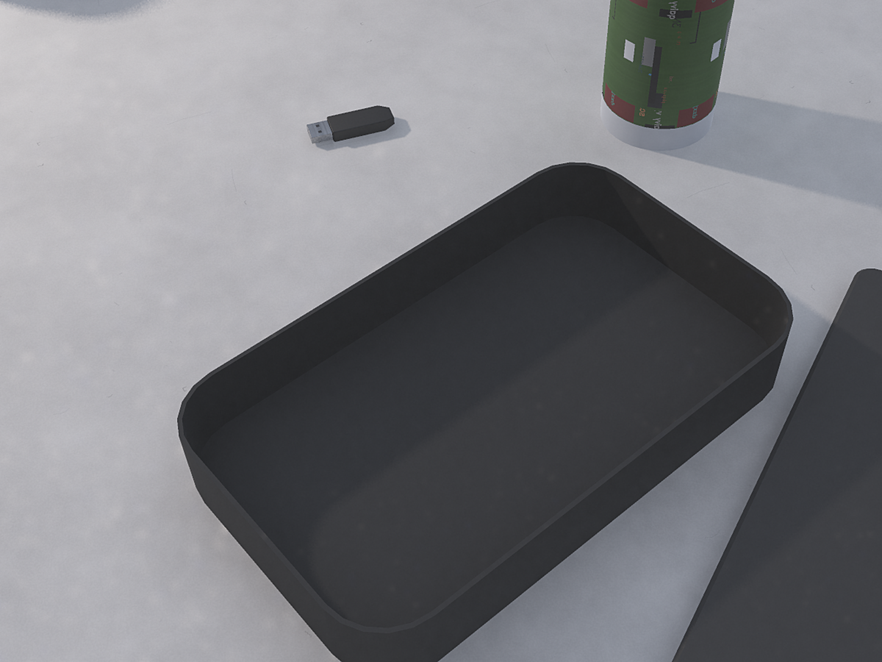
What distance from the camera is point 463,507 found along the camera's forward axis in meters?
0.490

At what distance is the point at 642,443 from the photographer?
50.9cm

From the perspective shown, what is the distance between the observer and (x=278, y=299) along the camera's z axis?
0.575m

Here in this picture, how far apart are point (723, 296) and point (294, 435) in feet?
0.689

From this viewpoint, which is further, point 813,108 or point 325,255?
point 813,108

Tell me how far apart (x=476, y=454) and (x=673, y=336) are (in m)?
0.113

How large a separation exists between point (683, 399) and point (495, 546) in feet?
0.369

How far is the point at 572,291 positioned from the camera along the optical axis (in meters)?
0.568

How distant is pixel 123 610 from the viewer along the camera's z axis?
46.7 cm

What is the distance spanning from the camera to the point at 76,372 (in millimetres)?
548

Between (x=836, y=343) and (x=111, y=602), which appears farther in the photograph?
(x=836, y=343)

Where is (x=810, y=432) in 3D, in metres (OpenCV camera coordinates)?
(0.157, 0.043, 0.499)

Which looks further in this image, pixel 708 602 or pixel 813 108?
pixel 813 108

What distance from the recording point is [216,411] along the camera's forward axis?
51.2 cm

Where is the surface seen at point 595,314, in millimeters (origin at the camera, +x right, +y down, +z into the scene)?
(73, -8, 558)

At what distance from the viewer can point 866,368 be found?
1.710 ft

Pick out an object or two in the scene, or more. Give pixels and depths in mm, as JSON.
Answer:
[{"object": "tray", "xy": [480, 408], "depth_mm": 524}]

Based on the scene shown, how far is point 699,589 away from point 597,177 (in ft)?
0.697
